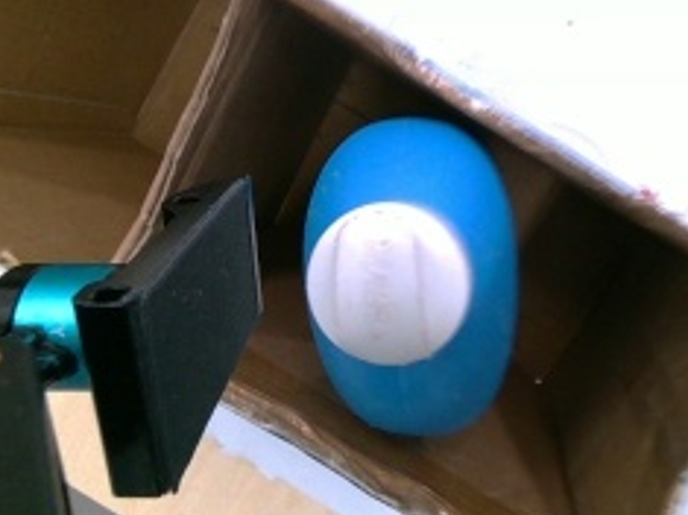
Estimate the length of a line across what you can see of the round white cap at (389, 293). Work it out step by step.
Physical size ≈ 3.3 cm
Opposite edges: (389, 203), (389, 364)
Size in pixels = 364 − 203 = 161 px
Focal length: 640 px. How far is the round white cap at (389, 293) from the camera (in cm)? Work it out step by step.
Distance = focal length × physical size / size in pixels = 640 × 3.3 / 161 = 13.1 cm
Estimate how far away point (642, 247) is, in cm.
28.0
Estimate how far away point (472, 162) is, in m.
0.151
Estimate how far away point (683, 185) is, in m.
0.303
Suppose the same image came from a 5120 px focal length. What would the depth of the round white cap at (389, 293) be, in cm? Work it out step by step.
Distance = focal length × physical size / size in pixels = 5120 × 3.3 / 161 = 104.9 cm
